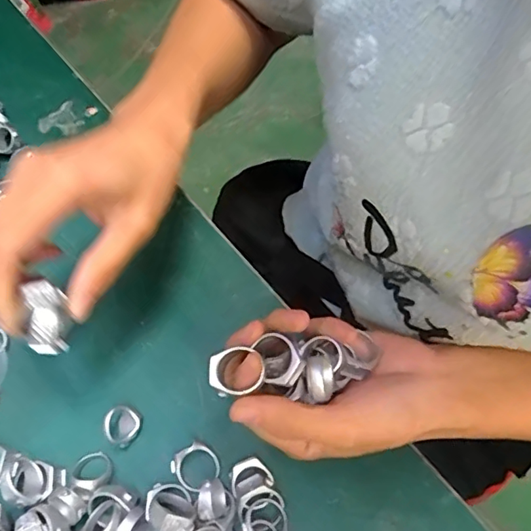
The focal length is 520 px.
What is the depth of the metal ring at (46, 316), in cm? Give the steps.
Endpoints: (42, 277), (51, 355)
Physical size: about 3.6 cm
Size in the image = sqrt((51 - 42)^2 + (355 - 277)^2) = 79 px
Distance from the camera = focal length * physical size / size in the image = 520 * 3.6 / 79 = 23.7 cm
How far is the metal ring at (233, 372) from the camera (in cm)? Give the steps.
Endpoints: (208, 371), (264, 371)
Physical size: about 2.6 cm
Size in the image = 264 - 208 = 56 px
Distance from the camera = focal length * physical size / size in the image = 520 * 2.6 / 56 = 24.1 cm
